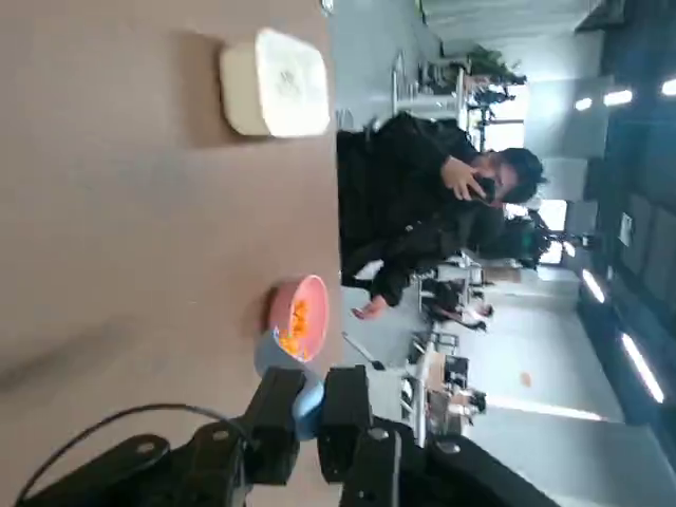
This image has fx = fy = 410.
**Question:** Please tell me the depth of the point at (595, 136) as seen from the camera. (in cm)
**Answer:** 590.0 cm

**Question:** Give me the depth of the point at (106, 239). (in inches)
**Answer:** 13.8 in

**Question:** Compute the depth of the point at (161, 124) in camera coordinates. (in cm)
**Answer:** 40.4 cm

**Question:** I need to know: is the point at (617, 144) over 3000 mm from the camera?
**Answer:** yes

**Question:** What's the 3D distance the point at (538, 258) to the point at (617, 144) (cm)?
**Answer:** 495.6 cm

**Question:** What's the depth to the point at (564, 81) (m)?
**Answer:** 5.822 m

